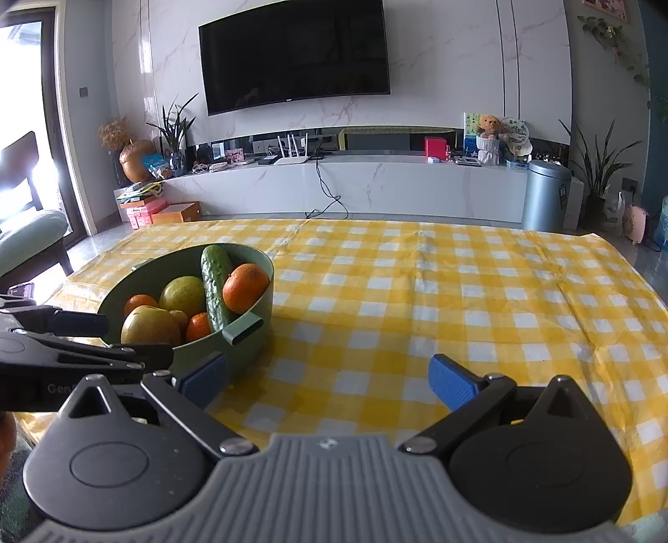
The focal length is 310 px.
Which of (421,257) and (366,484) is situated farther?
(421,257)

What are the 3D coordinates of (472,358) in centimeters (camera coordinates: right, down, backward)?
(14.2, 7.6, -28.2)

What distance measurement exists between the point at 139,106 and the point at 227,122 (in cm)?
92.5

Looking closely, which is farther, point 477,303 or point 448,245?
point 448,245

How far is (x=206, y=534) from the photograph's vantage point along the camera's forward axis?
32mm

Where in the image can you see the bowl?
(251, 334)

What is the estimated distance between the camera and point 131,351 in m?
0.141

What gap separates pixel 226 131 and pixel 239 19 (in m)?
0.830

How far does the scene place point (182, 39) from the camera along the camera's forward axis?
62.47 inches

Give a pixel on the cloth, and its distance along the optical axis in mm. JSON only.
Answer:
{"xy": [459, 293], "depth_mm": 376}

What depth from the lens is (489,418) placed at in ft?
0.225

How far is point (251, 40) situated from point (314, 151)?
2.862 ft

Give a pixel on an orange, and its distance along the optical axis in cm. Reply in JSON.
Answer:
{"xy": [244, 288], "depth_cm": 26.4}

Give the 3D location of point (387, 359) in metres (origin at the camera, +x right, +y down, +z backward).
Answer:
(0.057, 0.075, -0.295)

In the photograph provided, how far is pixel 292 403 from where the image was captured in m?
0.259

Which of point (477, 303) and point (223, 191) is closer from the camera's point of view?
point (477, 303)

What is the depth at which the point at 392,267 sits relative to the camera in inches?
17.43

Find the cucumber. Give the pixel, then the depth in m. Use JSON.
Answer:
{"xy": [215, 285], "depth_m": 0.307}

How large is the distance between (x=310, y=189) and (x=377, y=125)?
0.575 metres

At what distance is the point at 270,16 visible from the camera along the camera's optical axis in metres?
1.360

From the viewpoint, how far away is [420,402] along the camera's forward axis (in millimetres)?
247
